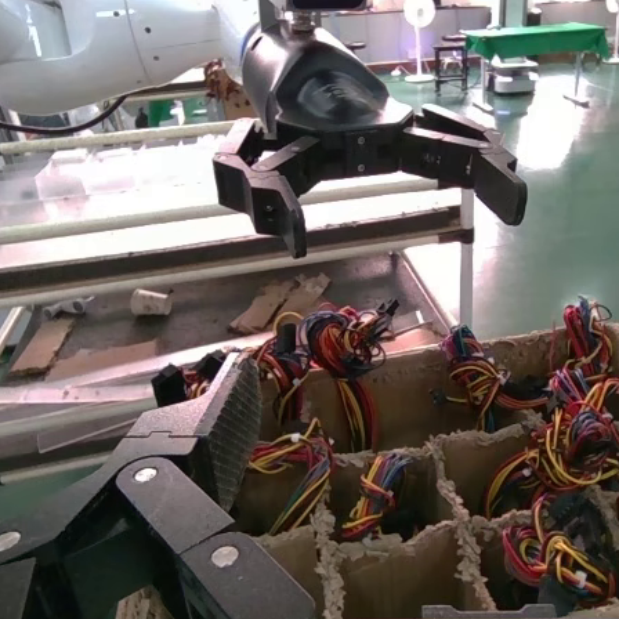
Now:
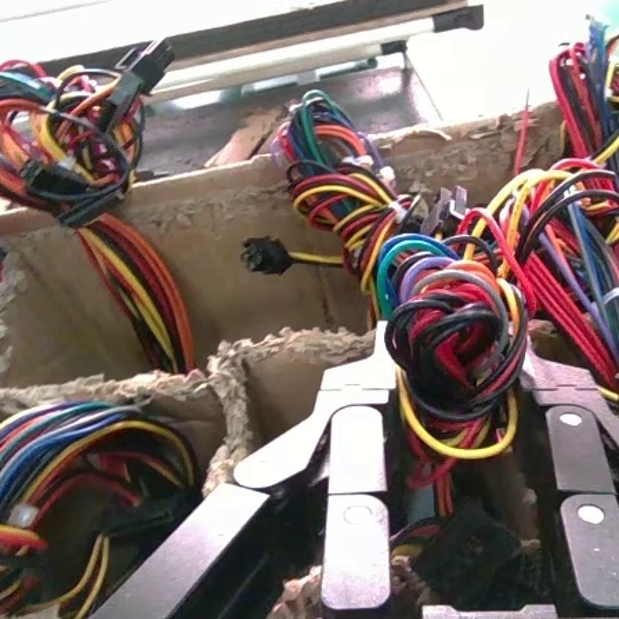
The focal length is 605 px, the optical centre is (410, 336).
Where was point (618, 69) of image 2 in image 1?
[593, 318]
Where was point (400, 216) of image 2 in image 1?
[502, 381]
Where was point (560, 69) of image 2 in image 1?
[569, 318]
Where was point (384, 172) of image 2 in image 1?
[490, 359]
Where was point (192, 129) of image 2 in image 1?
[217, 293]
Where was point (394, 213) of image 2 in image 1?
[500, 380]
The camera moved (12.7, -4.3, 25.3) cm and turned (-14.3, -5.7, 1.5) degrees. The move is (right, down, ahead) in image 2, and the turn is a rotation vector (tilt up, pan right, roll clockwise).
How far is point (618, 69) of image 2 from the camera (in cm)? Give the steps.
Same point in image 1: (593, 318)
Lens distortion: small
With the camera's turn undone = (593, 318) rotated by (14.3, 5.7, -1.5) degrees = (668, 153)
Disparity in y = 153 - 69 = 84 px
Pixels from centre = 153 - 336 = -183 px
Depth = (focal length * move down - pixels from centre * move ahead) / disparity = (605 * (-4.3) - (-183) * 25.3) / 84 = (-2601.5 - (-4629.9)) / 84 = 2028.4 / 84 = 24.1 cm
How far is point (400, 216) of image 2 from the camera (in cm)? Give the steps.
Same point in image 1: (502, 381)
Lens distortion: small
With the camera's turn undone = (502, 381) rotated by (14.3, 5.7, -1.5) degrees = (566, 225)
Disparity in x = 566 - 400 = 166 px
Pixels from centre = 566 - 410 = 156 px
Depth = (focal length * move right - pixels from centre * move ahead) / disparity = (605 * 12.7 - 156 * 25.3) / 166 = (7683.5 - 3946.8) / 166 = 3736.7 / 166 = 22.5 cm
